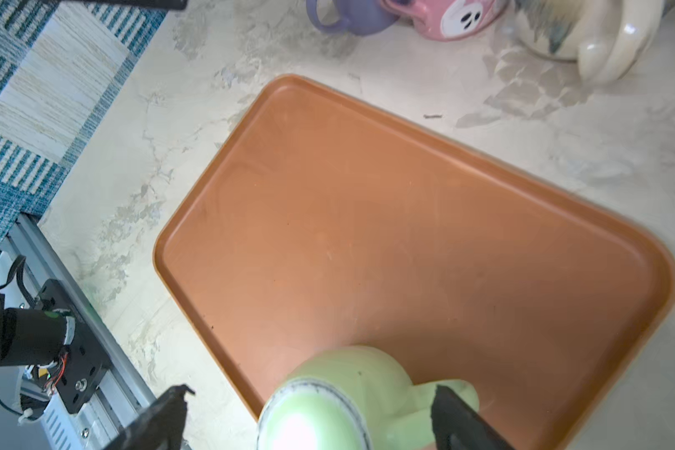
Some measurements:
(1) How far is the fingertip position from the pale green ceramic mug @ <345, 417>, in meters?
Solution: 0.035 m
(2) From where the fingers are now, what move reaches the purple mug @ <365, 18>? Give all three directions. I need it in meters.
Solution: Right: 0.063 m, up: 0.155 m, forward: 0.301 m
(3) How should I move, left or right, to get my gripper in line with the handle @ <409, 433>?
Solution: Right
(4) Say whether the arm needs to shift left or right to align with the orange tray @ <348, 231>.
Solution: Right
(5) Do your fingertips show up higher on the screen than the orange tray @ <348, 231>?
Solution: No
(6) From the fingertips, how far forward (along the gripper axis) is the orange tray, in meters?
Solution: 0.173 m
